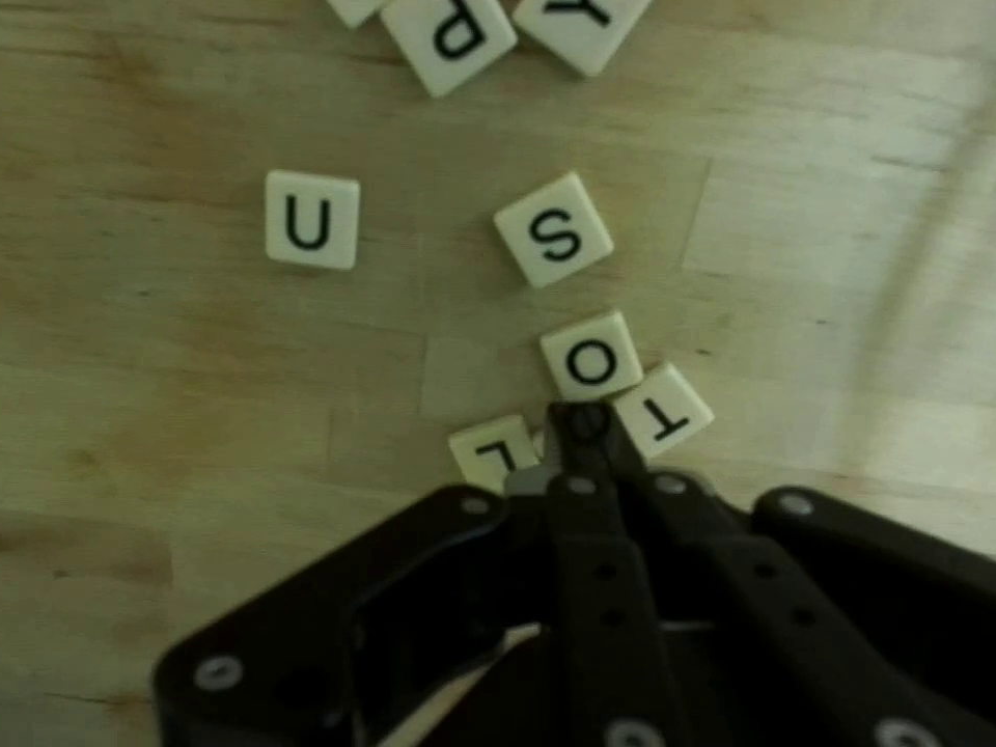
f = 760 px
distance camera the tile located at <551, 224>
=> 0.154 metres
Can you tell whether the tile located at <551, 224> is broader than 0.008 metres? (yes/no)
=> yes
